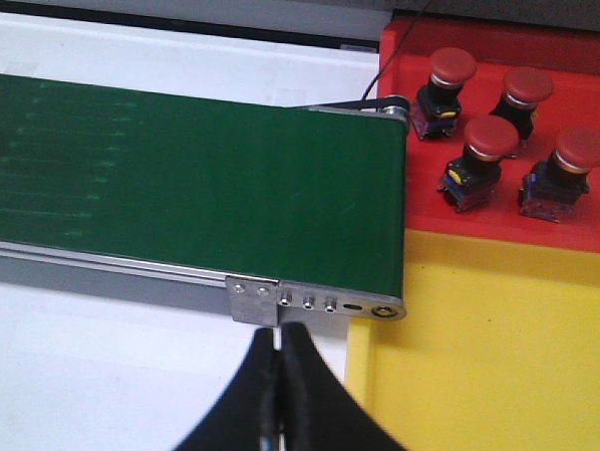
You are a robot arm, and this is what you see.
Q: Viewing the camera frame correctly, on which side of the gripper is the red button at (x=454, y=64), left or right? Format: JSON
A: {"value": "right"}
Q: When the yellow tray at (x=483, y=381) is dragged toward the photo's centre, which side of it trails, right or left? Format: JSON
A: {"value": "right"}
